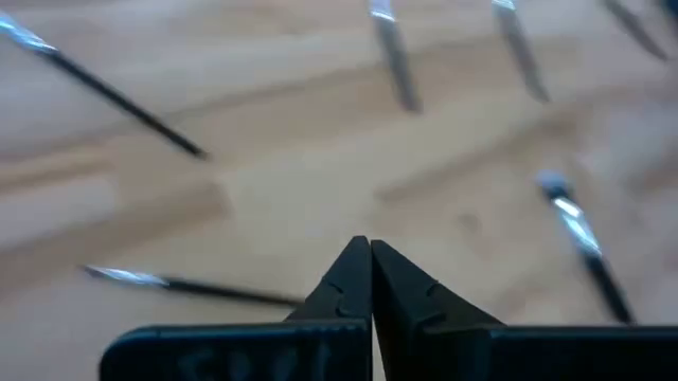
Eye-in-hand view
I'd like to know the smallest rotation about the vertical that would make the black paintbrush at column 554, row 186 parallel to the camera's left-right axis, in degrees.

61 degrees.

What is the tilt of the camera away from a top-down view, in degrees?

24 degrees.

